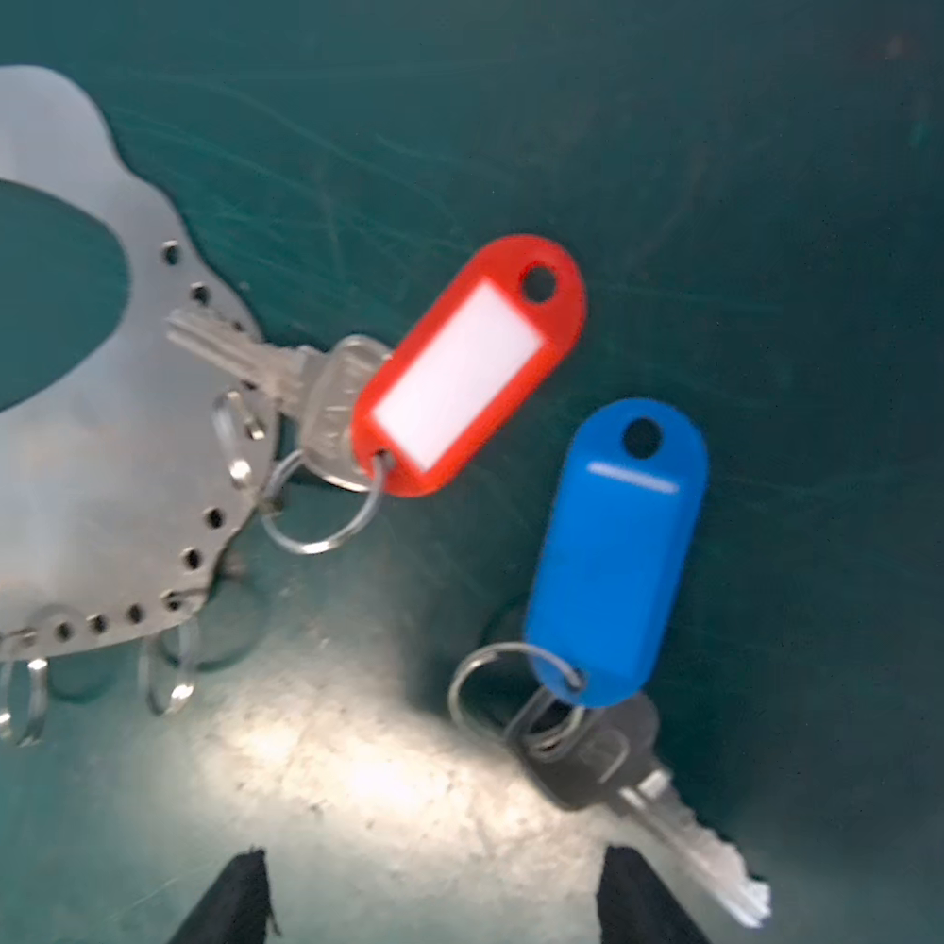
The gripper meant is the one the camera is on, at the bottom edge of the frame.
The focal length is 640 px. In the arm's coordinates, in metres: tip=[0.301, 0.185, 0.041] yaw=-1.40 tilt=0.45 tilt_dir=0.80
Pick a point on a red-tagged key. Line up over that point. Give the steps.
Red-tagged key: pixel (470, 369)
Going straight down, the gripper lands at: (460, 779)
Gap right in the image ≈ 0.003 m
Gap up in the image ≈ 0.071 m
Image right, in the arm's axes = (cos(yaw), sin(yaw)) = (cos(-1.40), sin(-1.40)) = (0.170, -0.985)
Image up, in the arm's axes = (-sin(yaw), cos(yaw)) = (0.985, 0.170)
Move = gap right × image right + gap up × image up = 0.003 × (0.170, -0.985) + 0.071 × (0.985, 0.170) = (0.070, 0.009) m
Target = tip + move = (0.301, 0.185) + (0.070, 0.009) = (0.371, 0.194) m
Distance to move = √(0.070² + 0.009²) = 0.071 m
Lined up to begin with (within 0.02 m)? 0.071 ≥ 0.02, so no
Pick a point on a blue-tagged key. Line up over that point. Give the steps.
Blue-tagged key: pixel (616, 548)
Going straight down, the gripper lands at: (460, 779)
Gap right in the image ≈ 0.027 m
Gap up in the image ≈ 0.045 m
Image right, in the arm's axes = (cos(yaw), sin(yaw)) = (cos(-1.40), sin(-1.40)) = (0.170, -0.985)
Image up, in the arm's axes = (-sin(yaw), cos(yaw)) = (0.985, 0.170)
Move = gap right × image right + gap up × image up = 0.027 × (0.170, -0.985) + 0.045 × (0.985, 0.170) = (0.049, -0.019) m
Target = tip + move = (0.301, 0.185) + (0.049, -0.019) = (0.350, 0.166) m
Distance to move = √(0.049² + (-0.019)²) = 0.053 m
Lined up to begin with (within 0.02 m)? 0.053 ≥ 0.02, so no
